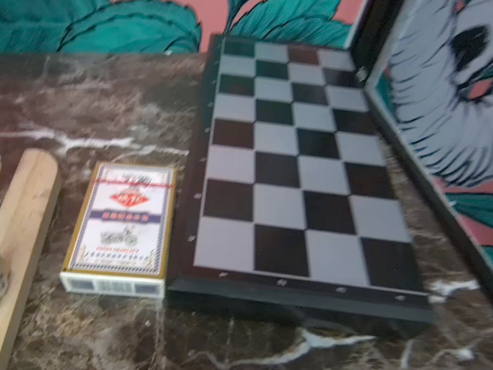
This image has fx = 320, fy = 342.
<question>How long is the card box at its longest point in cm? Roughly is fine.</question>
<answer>9</answer>
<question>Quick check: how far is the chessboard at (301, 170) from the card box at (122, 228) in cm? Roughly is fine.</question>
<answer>13</answer>
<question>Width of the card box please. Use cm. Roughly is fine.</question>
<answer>6</answer>
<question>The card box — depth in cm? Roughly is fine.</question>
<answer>20</answer>
